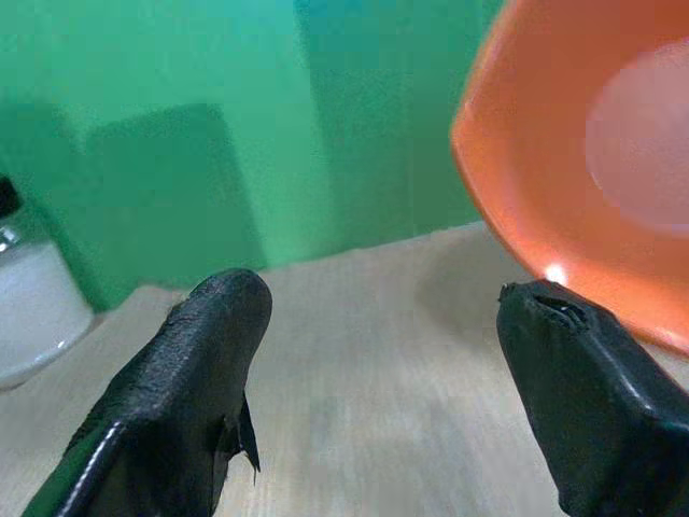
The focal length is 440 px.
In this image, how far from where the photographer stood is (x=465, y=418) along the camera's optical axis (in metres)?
0.262

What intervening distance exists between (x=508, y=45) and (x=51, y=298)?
0.380 m

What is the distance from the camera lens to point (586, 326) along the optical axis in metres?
0.072

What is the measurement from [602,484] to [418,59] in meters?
0.414

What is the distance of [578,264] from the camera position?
21.0cm

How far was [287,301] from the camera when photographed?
41.3 centimetres

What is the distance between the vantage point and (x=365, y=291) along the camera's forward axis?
1.341 feet

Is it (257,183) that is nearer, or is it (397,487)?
(397,487)

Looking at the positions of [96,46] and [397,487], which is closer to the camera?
[397,487]

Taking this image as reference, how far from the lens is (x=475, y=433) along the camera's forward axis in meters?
0.252

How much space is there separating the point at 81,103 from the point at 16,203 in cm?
10.4

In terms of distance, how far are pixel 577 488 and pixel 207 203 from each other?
414 millimetres

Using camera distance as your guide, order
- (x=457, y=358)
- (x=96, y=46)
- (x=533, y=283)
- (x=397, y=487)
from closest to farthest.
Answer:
(x=533, y=283), (x=397, y=487), (x=457, y=358), (x=96, y=46)

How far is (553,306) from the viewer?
0.267 ft

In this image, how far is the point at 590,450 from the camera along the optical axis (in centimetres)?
6.7

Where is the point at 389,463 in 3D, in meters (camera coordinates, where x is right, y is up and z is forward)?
(0.023, -0.114, 0.243)

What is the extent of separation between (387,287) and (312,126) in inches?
6.70

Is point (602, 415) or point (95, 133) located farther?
point (95, 133)

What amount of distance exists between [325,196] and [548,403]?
0.391 metres

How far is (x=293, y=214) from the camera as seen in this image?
1.497 ft

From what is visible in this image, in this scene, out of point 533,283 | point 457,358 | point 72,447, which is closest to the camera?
point 72,447

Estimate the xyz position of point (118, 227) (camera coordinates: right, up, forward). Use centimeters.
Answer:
(-22.4, 3.0, 42.5)

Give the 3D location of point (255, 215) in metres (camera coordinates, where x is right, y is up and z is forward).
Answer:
(-0.095, 0.044, 0.449)
